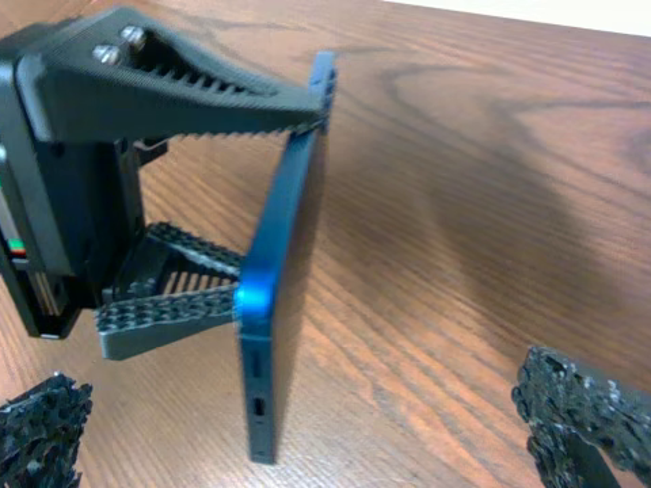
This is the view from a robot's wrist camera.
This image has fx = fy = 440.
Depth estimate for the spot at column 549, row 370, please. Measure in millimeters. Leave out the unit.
88
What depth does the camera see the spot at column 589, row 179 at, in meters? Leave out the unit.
0.32
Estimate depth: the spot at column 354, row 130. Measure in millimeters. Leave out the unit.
396
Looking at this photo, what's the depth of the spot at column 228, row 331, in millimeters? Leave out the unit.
335
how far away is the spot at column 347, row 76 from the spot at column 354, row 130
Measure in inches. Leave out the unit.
3
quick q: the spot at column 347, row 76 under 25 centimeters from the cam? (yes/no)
no
